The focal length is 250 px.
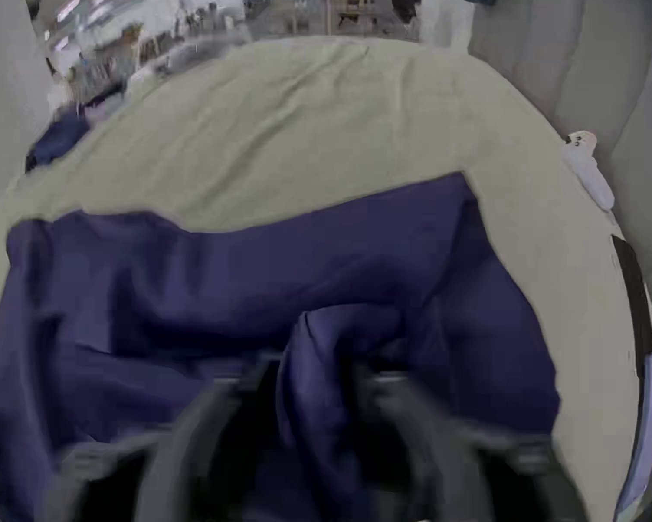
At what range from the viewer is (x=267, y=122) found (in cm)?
21.8

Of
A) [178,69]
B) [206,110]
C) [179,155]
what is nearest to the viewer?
[179,155]

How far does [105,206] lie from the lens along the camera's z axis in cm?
17.6

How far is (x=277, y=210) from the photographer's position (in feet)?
0.526

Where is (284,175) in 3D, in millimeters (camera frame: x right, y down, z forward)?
(-31, -64, 176)

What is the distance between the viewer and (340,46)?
0.391 meters

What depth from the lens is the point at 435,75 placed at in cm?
30.3

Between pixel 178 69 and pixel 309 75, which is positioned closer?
pixel 309 75

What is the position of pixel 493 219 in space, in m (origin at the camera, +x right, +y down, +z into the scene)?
(0.124, -0.030, 0.154)

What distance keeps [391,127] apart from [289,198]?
0.427 feet

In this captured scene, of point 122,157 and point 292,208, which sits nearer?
point 292,208

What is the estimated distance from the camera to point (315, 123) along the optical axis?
21.3cm

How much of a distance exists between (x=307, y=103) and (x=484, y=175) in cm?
19.5

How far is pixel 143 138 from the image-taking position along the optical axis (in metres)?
0.233

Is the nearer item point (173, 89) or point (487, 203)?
point (487, 203)

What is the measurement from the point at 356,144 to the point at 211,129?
6.13 inches

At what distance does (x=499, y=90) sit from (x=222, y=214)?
49.8 cm

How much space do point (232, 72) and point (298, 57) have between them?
4.85 inches

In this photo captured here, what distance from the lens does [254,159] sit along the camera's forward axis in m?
0.188

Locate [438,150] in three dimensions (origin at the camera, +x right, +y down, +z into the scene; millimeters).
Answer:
(101, -97, 191)

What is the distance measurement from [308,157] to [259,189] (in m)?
0.048

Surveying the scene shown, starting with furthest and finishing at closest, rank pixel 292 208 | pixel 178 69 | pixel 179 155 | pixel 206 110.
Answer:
pixel 178 69
pixel 206 110
pixel 179 155
pixel 292 208

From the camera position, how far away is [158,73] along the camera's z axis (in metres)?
0.452
